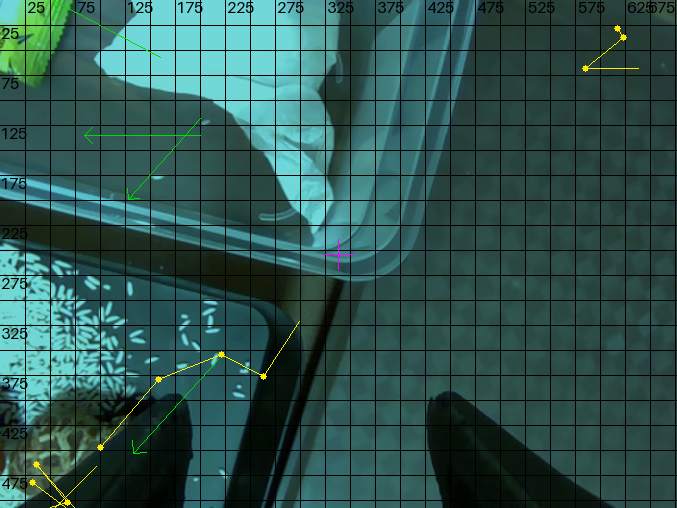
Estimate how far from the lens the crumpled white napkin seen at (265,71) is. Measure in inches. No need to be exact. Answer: I'd say 8 in.
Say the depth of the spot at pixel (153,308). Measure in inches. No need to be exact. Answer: I'd estimate 8 in.
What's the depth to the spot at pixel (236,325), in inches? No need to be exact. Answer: About 9 in.
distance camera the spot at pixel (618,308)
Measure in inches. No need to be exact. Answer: Roughly 11 in from the viewpoint.
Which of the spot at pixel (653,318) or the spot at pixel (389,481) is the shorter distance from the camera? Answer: That's the spot at pixel (389,481).
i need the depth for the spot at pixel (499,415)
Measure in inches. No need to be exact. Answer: Its depth is about 10 in.
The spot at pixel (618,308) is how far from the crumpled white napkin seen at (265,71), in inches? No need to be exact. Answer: Looks like 9 in.
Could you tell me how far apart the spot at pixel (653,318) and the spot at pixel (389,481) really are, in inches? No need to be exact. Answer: approx 7 in
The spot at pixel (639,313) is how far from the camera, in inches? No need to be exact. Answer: It's 11 in away.
